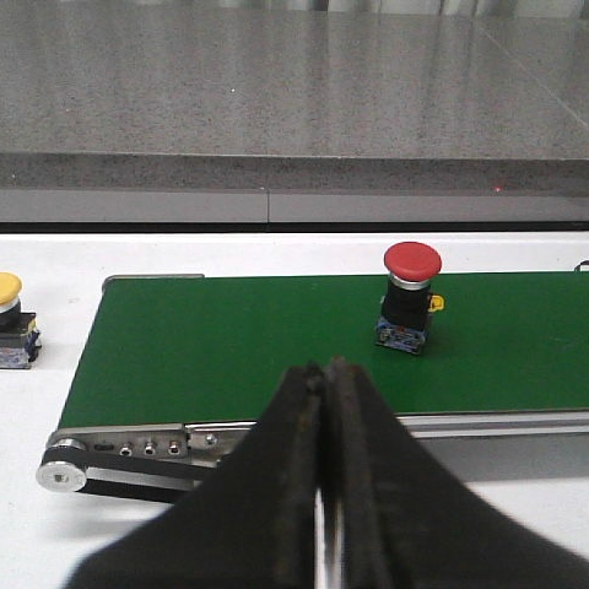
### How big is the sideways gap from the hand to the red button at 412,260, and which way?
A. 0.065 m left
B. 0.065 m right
B

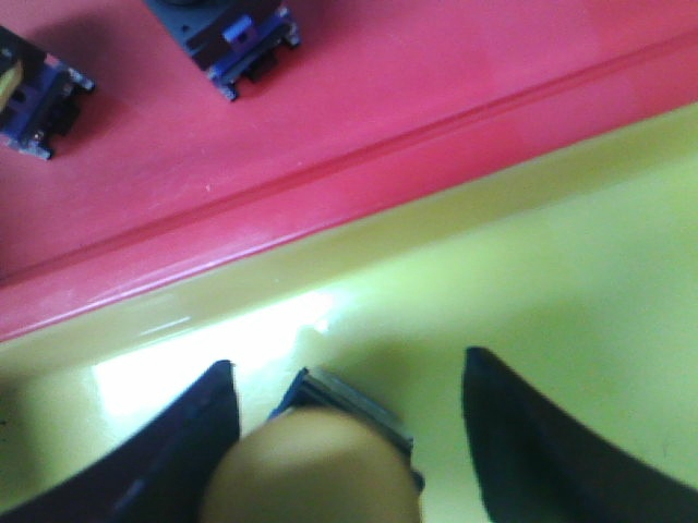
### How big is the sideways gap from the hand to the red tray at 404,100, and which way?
0.017 m right.

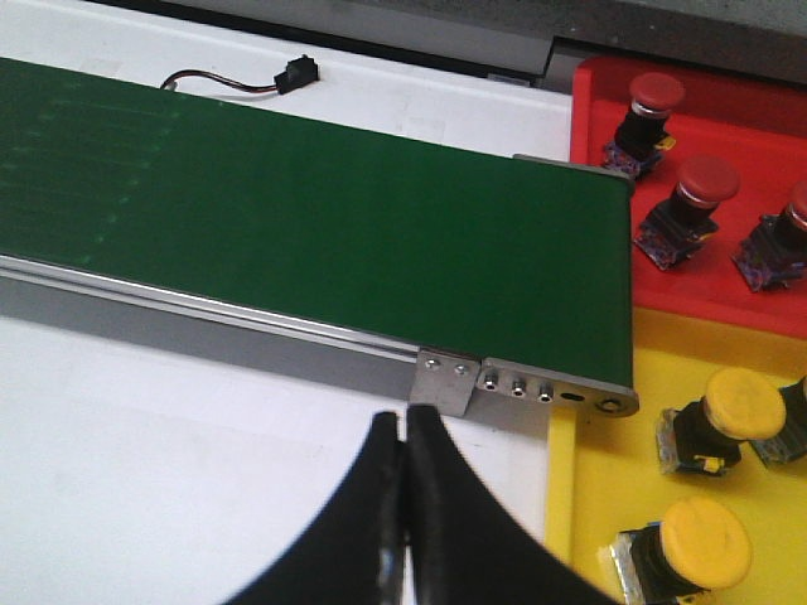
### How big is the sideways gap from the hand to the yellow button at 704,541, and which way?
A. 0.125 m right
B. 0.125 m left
A

